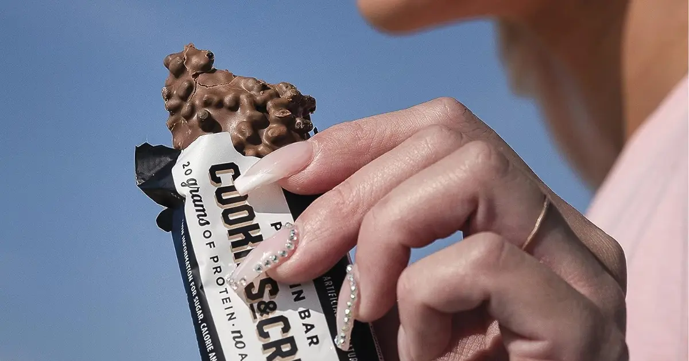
[INFO] depth to the finger ring seen at (537, 223): 0.28 m
